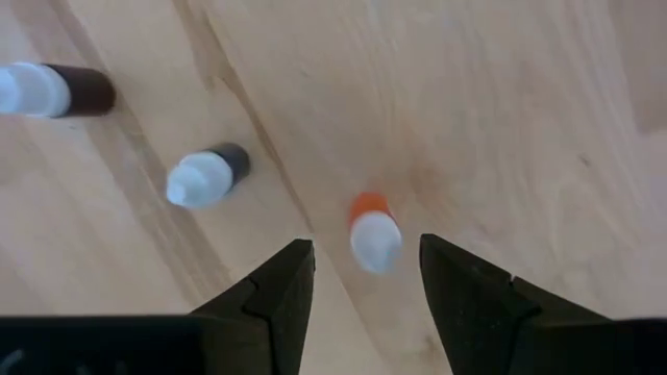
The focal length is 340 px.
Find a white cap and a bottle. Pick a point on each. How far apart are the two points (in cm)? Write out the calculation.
White cap: pixel (376, 239), depth ≈ 11.1 cm
Bottle: pixel (47, 90), depth ≈ 10.9 cm
Gap in the image plane ≈ 11.9 cm
Depth gap = 11.1 − 10.9 = 0.2 cm
Distance = √(gap in the image plane² + depth gap²) = √(11.9² + 0.2²) = 11.9 cm
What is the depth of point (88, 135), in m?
0.145
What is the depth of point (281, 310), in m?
0.064
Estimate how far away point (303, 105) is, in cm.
14.1
